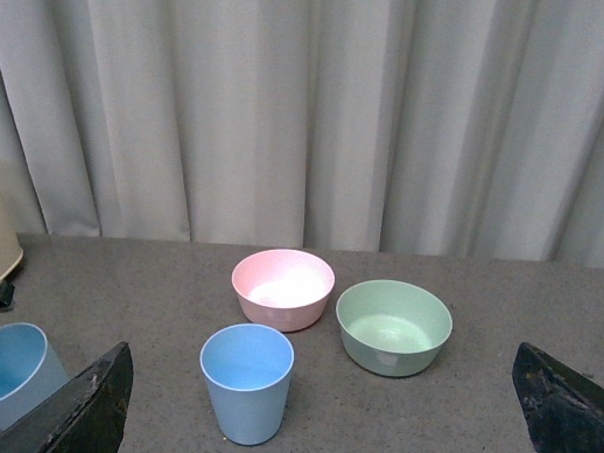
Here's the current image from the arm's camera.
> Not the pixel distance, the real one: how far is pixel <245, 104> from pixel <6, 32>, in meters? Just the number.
0.289
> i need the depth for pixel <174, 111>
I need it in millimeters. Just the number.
606
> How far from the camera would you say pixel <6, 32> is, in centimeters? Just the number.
53.0
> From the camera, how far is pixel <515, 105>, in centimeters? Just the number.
63.7
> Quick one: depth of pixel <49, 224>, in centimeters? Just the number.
69.3
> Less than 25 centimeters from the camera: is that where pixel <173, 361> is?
nope
